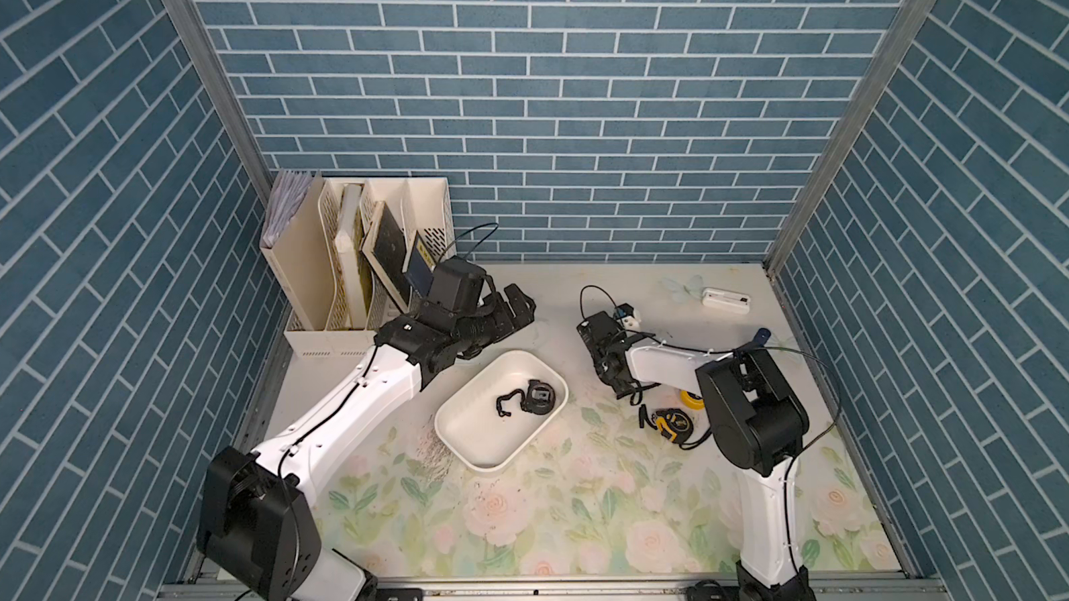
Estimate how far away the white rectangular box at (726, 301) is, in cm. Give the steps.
True size ≈ 12.1 cm
Edge pixels: (700, 297), (752, 305)
Size in the image = √((752 - 700)² + (305 - 297)²) = 53 px
Focal length ≈ 490 px
Distance from the camera = focal length · true size / size in the image = 490 · 12.1 / 53 = 111.9 cm
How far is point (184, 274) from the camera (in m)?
0.83
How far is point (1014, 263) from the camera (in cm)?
66.7
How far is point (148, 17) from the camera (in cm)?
76.2
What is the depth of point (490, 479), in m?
0.89
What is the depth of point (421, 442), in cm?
93.8
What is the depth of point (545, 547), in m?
0.82
